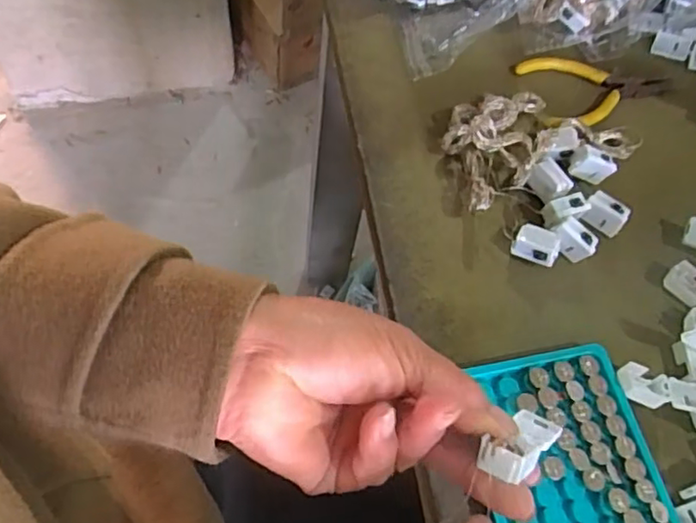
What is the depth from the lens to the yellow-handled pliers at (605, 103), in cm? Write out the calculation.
Opposite edges: (516, 64), (660, 93)
Actual size parallel to the image plane ≈ 10.8 cm
Size in pixels = √((660 − 516)² + (93 − 64)²) = 147 px
Focal length ≈ 600 px
Depth = focal length × actual size ÷ size in pixels = 600 × 10.8 ÷ 147 = 44.1 cm
